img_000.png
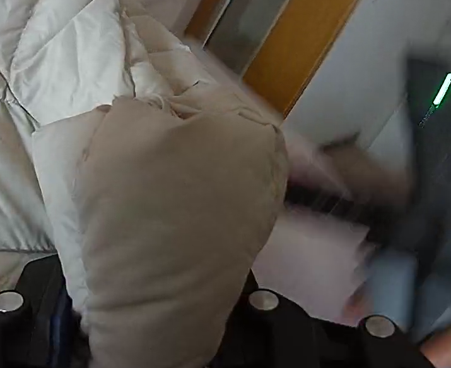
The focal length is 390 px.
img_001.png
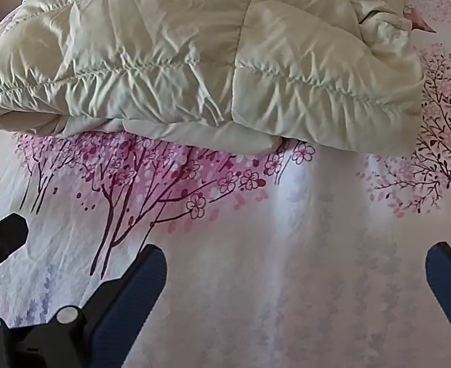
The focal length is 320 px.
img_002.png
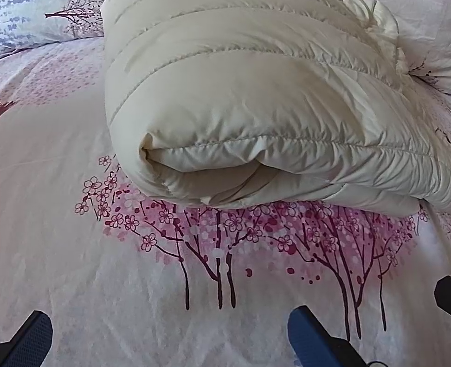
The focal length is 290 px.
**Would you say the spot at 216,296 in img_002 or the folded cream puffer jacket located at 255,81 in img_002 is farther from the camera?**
the spot at 216,296 in img_002

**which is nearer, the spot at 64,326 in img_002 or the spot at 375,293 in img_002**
The spot at 64,326 in img_002 sits closer.

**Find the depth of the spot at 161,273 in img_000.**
6.4 cm, roughly.

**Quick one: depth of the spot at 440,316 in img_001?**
The spot at 440,316 in img_001 sits about 10.8 cm away.

